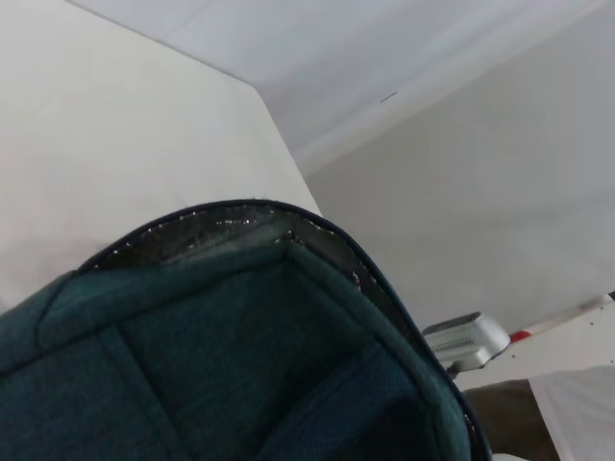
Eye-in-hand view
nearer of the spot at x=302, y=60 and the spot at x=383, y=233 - the spot at x=302, y=60
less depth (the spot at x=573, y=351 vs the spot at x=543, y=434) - the spot at x=543, y=434
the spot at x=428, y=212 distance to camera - 5.6 ft
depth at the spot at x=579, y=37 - 5.0 ft
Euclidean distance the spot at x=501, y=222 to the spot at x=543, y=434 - 3.5 ft
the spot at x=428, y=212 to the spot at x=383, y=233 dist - 0.5 ft
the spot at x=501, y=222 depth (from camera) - 5.5 ft
